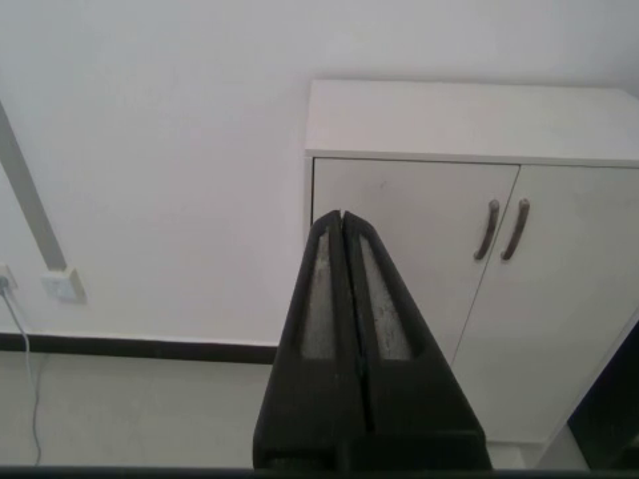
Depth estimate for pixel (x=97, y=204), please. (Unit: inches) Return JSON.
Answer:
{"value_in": 33}
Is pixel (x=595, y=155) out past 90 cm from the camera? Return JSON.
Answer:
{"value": false}
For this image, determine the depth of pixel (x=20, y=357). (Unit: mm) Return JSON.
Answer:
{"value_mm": 1103}
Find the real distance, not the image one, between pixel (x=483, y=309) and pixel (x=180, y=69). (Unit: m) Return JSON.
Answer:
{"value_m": 0.59}
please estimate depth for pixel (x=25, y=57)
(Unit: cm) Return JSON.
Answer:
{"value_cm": 68}
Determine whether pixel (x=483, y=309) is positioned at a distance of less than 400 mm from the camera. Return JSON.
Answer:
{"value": false}
